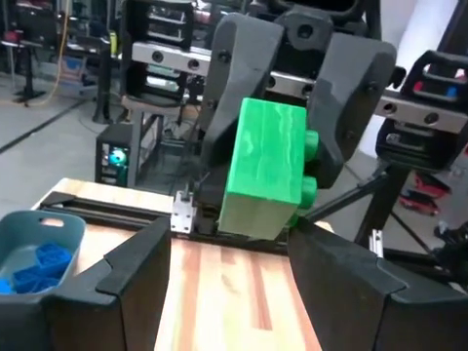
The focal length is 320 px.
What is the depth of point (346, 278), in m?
0.07
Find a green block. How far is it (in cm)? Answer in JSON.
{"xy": [264, 166], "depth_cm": 8.6}
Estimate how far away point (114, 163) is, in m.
2.39
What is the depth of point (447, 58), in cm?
14.7
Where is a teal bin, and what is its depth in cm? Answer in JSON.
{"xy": [20, 253], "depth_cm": 59.3}
